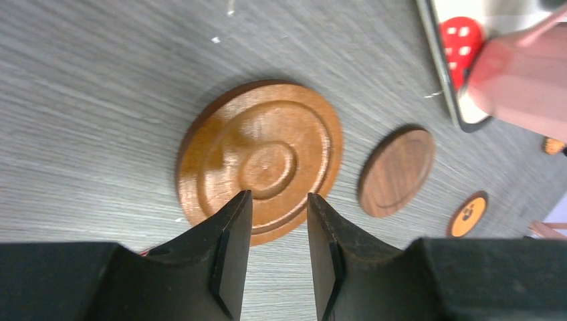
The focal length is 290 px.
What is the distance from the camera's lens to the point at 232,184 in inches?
6.61

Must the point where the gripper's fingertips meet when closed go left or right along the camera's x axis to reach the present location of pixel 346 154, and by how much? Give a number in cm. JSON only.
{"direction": "right", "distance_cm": 5.1}

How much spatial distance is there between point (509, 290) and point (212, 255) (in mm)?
57

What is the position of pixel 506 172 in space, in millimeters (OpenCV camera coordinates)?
(316, 16, 404)

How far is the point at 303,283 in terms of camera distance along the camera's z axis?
267 millimetres

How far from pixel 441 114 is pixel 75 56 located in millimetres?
269

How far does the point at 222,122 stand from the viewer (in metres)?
0.15

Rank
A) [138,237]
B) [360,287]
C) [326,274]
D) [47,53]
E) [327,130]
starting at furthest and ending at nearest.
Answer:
[327,130]
[138,237]
[47,53]
[326,274]
[360,287]

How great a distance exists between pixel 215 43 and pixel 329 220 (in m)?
0.10

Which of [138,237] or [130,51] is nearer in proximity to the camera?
[130,51]

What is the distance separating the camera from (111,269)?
1.30 inches

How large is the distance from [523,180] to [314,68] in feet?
1.58

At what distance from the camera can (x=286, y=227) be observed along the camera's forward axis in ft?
0.67

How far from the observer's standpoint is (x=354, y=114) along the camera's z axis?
20.4 centimetres

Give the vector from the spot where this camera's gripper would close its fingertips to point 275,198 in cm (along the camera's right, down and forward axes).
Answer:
(-0.2, 0.6, 3.9)

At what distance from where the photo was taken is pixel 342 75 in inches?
7.22

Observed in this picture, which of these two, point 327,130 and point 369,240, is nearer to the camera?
point 369,240

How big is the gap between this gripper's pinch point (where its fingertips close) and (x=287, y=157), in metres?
0.04

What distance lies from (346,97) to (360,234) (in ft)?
0.41

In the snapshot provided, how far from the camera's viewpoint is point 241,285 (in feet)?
0.36

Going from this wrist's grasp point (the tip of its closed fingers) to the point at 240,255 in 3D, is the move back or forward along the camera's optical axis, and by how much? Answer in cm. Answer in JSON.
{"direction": "back", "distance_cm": 4.5}

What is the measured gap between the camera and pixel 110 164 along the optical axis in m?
0.14

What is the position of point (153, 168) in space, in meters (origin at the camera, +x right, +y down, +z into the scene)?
(-0.067, 0.004, 0.148)

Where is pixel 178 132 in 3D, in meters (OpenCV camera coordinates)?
(-0.053, -0.015, 0.147)

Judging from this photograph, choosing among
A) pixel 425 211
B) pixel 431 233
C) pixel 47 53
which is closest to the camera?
pixel 47 53

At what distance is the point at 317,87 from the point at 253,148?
55 millimetres

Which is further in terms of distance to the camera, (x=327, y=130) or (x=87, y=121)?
(x=327, y=130)
